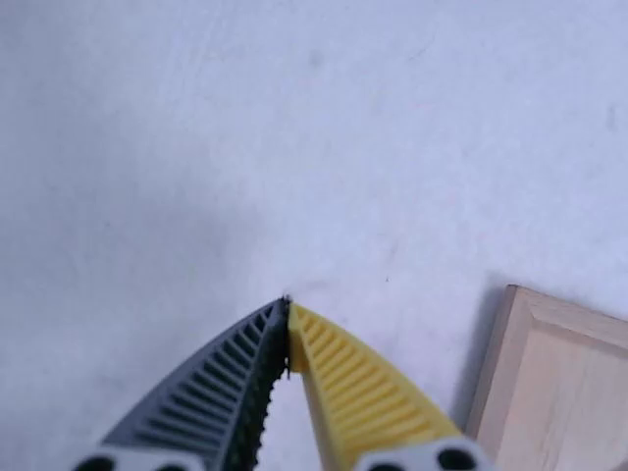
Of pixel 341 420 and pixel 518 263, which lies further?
pixel 518 263

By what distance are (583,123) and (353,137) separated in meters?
0.092

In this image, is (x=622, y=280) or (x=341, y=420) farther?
(x=622, y=280)

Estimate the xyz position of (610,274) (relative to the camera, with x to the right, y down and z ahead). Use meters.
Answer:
(0.114, 0.014, 0.170)

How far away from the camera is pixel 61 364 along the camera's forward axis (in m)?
0.155

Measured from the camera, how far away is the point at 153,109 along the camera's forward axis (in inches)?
6.48

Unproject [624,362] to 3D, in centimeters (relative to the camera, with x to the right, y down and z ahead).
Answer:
(11.6, 4.7, 16.5)

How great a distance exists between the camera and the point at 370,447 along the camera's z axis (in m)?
0.076

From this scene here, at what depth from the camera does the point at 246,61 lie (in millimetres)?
169

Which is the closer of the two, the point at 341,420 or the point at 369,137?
the point at 341,420

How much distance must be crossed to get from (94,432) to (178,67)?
0.134m

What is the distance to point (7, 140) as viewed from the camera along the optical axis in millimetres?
160

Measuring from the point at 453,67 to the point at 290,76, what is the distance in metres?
0.064

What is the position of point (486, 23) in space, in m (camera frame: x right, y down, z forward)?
(0.068, -0.085, 0.177)

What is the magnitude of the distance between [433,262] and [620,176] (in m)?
0.083

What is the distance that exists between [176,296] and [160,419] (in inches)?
3.24

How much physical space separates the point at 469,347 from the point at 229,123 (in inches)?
4.81

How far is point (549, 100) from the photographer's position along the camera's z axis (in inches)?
6.90

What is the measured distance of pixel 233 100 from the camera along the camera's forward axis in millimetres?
167

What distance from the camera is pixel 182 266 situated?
16.0 centimetres

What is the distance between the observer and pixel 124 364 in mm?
156
